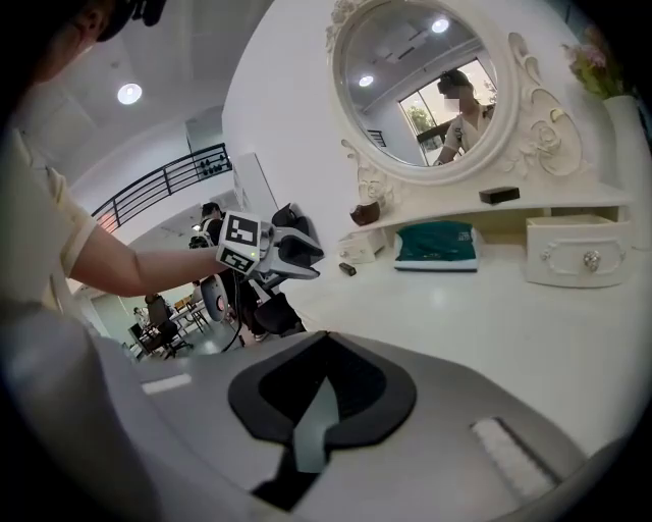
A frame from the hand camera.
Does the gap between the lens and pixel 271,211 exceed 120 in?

no

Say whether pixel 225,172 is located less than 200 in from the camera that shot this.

yes

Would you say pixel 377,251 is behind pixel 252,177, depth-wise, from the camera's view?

no

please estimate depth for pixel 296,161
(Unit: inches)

33.3 in or so.

